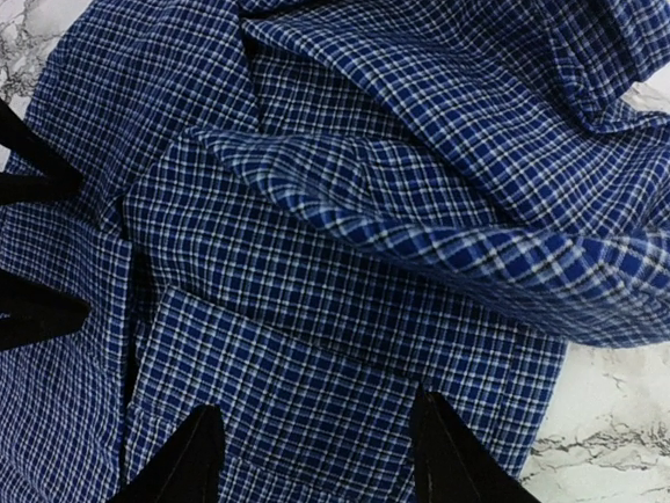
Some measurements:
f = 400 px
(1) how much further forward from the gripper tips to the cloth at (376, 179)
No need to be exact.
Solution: ~6 cm.
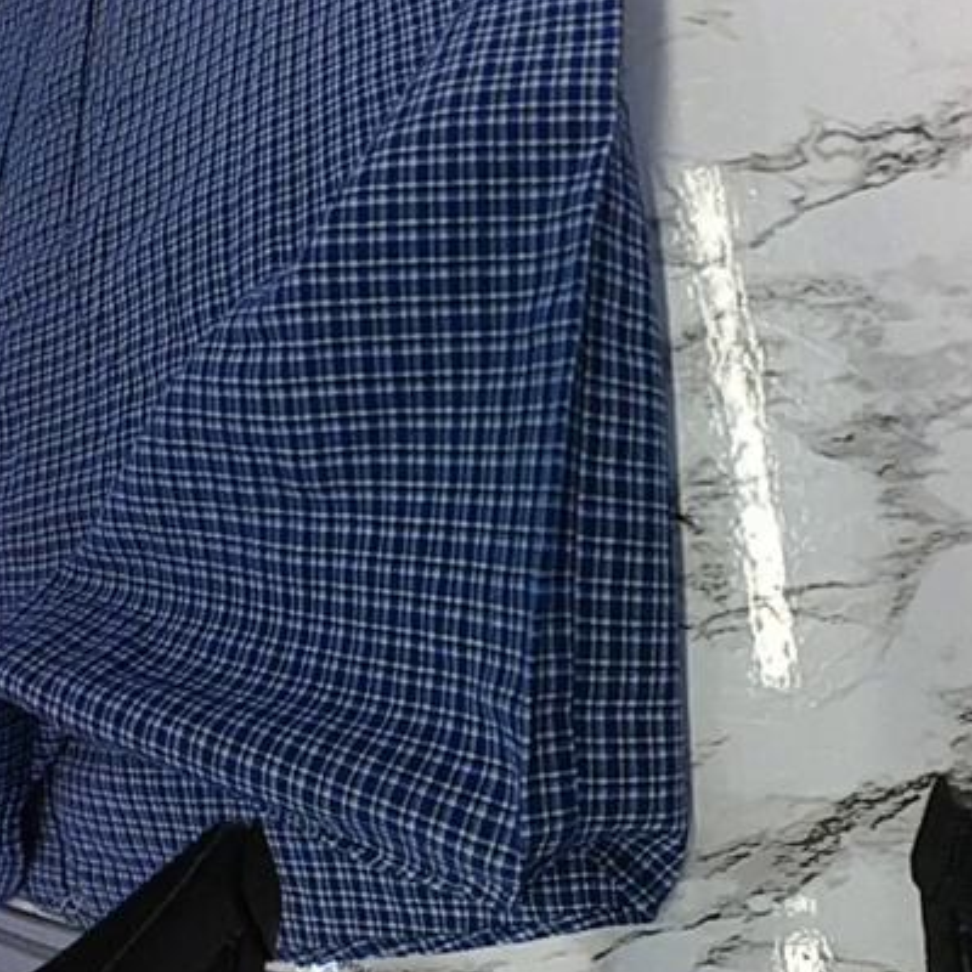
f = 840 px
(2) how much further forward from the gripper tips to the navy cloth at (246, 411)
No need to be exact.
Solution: ~13 cm.
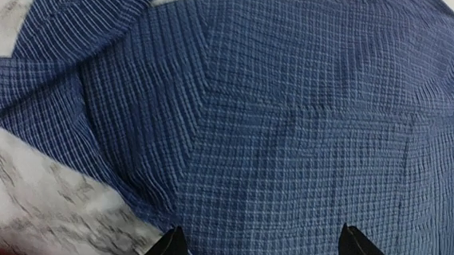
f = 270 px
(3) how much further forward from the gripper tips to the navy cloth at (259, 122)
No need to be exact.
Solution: ~14 cm.
